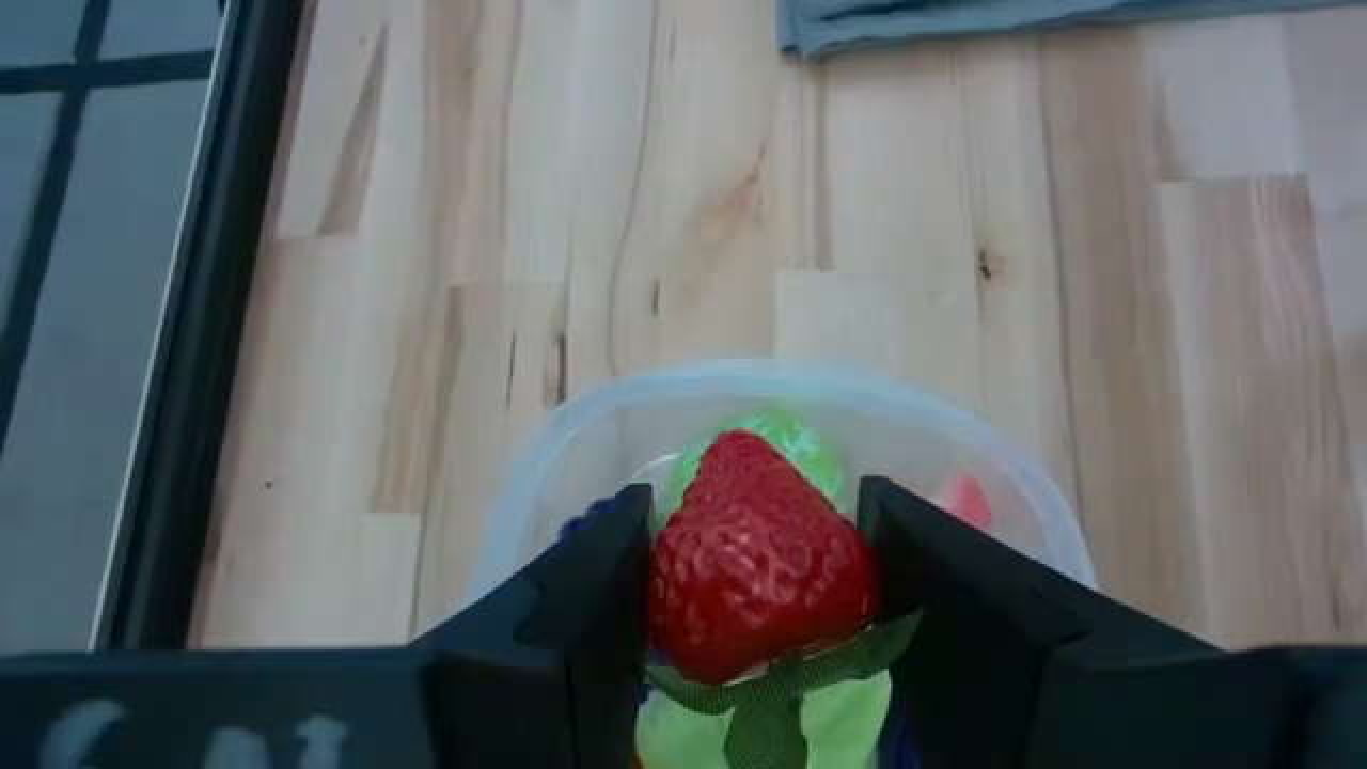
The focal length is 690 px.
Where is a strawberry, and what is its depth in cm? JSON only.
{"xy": [761, 597], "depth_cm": 8.1}
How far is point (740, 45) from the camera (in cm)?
28.1
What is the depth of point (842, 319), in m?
0.247
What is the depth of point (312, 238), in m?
0.300
